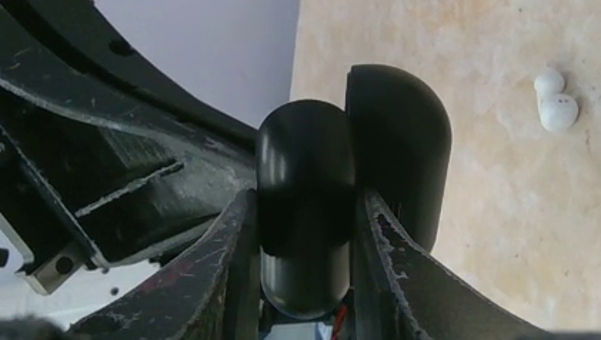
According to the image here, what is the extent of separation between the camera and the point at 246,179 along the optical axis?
0.18 metres

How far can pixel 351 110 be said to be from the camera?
0.460 feet

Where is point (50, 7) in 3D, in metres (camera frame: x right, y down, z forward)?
(-0.085, -0.055, 0.209)

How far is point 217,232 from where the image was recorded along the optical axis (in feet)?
0.37

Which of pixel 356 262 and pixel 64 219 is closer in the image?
pixel 356 262

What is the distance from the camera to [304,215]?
5.31 inches

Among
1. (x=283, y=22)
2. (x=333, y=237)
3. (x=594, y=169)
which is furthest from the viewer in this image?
(x=283, y=22)

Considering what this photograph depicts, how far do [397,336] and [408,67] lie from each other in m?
0.37

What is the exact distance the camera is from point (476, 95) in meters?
0.34

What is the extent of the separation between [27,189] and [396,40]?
0.978ft

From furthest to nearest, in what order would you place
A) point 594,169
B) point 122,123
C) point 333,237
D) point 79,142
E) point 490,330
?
point 594,169, point 79,142, point 122,123, point 333,237, point 490,330

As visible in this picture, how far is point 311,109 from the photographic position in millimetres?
133

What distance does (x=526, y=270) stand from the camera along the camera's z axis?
0.30m

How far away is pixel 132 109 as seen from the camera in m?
0.19

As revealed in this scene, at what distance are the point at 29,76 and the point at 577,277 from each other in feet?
0.76

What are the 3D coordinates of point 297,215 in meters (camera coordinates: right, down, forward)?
(0.000, 0.009, 0.135)

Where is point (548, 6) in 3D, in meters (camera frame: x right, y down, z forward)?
(0.118, -0.077, 0.281)

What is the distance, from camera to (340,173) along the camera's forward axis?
13.1 centimetres

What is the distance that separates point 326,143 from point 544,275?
20.1 centimetres

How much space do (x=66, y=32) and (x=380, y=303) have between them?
15.8 centimetres

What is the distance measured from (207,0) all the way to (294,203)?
2.047 feet

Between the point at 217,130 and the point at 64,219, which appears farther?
the point at 64,219

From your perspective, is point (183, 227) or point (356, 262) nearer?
point (356, 262)
